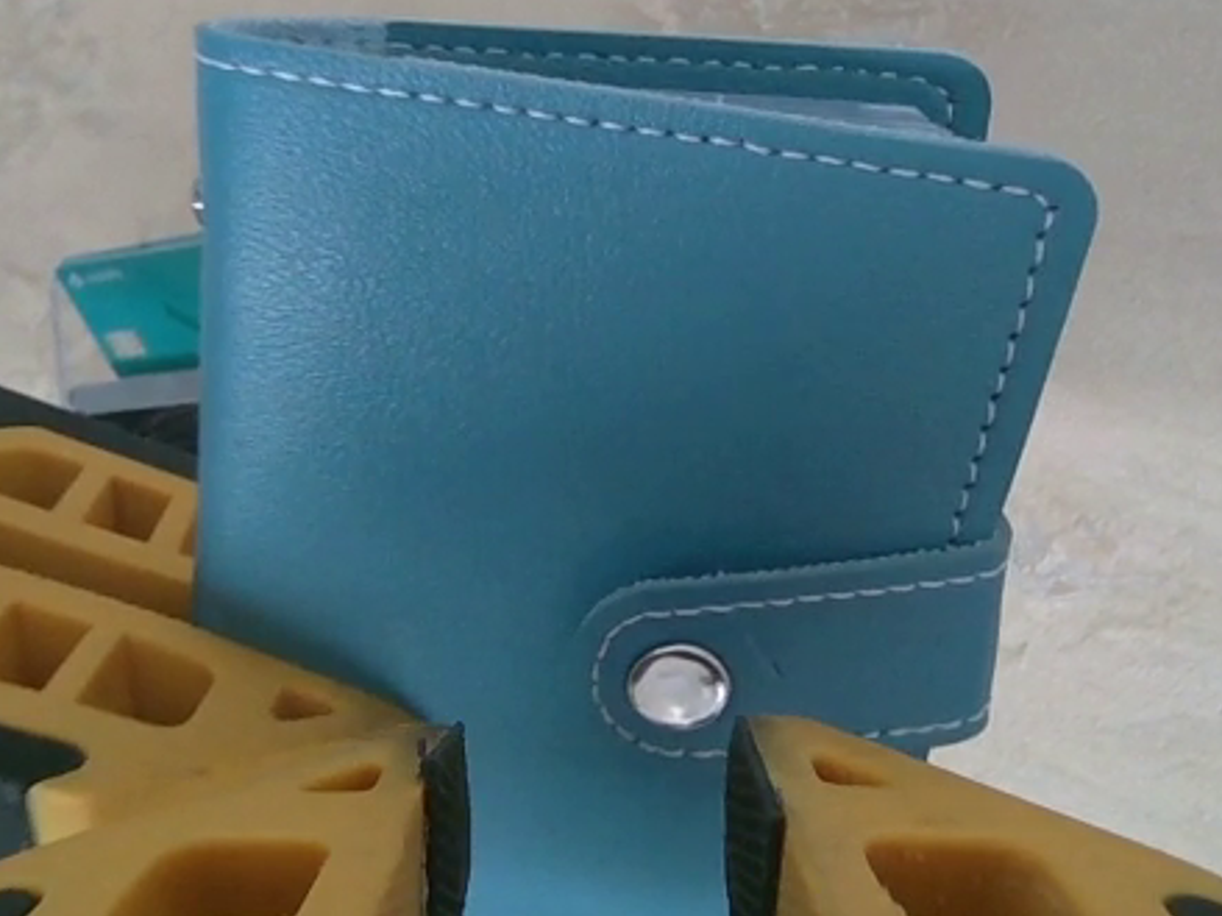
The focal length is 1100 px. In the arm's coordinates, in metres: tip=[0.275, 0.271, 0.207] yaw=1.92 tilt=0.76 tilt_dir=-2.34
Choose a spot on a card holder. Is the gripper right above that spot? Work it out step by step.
Card holder: pixel (627, 354)
Spot straight below the gripper: (649, 751)
Gap right in the image ≈ 0.004 m
Gap up in the image ≈ 0.036 m
Image right, in the arm's axes = (cos(yaw), sin(yaw)) = (cos(1.92), sin(1.92)) = (-0.342, 0.940)
Image up, in the arm's axes = (-sin(yaw), cos(yaw)) = (-0.940, -0.342)
Move = gap right · image right + gap up · image up = 0.004 · (-0.342, 0.940) + 0.036 · (-0.940, -0.342) = (-0.035, -0.009) m
Target = tip + move = (0.275, 0.271) + (-0.035, -0.009) = (0.240, 0.262) m
Distance to move = √((-0.035)² + (-0.009)²) = 0.036 m
Lined up (within 0.02 m)? 0.036 ≥ 0.02, so no
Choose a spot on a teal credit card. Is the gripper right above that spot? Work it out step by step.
Teal credit card: pixel (137, 296)
Spot straight below the gripper: (649, 751)
Gap right in the image ≈ -0.190 m
Gap up in the image ≈ 0.094 m
Image right, in the arm's axes = (cos(yaw), sin(yaw)) = (cos(1.92), sin(1.92)) = (-0.342, 0.940)
Image up, in the arm's axes = (-sin(yaw), cos(yaw)) = (-0.940, -0.342)
Move = gap right · image right + gap up · image up = -0.190 · (-0.342, 0.940) + 0.094 · (-0.940, -0.342) = (-0.023, -0.211) m
Target = tip + move = (0.275, 0.271) + (-0.023, -0.211) = (0.252, 0.060) m
Distance to move = √((-0.023)² + (-0.211)²) = 0.212 m
Lined up (within 0.02 m)? 0.212 ≥ 0.02, so no
